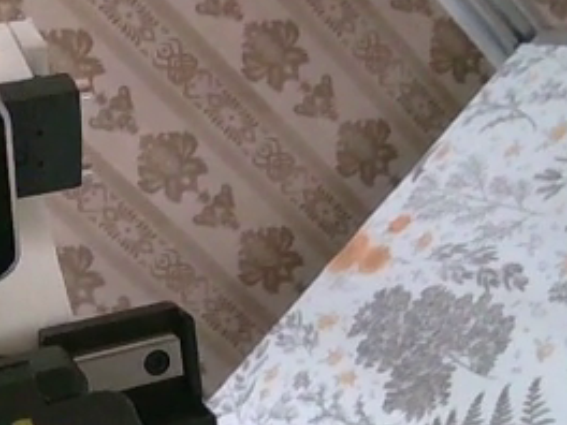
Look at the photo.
**Which is farther away in this picture, the spot at pixel (22, 65) or the spot at pixel (102, 84)?
a) the spot at pixel (102, 84)
b) the spot at pixel (22, 65)**
a

**Is the camera more than 40 inches away from the spot at pixel (349, 138)?
a) Yes
b) No**
b

**More than 15 inches between the camera and the spot at pixel (230, 389)?
a) Yes
b) No**
a

**69 inches: is the spot at pixel (331, 1) farther than that from the camera?
a) No
b) Yes**
a

**the depth at the spot at pixel (321, 1)?
a) 52.4 inches
b) 31.2 inches**
b

**How much distance separates the camera from the spot at pixel (361, 20)?
a) 32.0 inches
b) 19.3 inches**
a

**What's the length of the vector from the spot at pixel (321, 1) to the spot at pixel (349, 138)?
a) 8.2 inches
b) 5.4 inches
c) 12.5 inches**
b

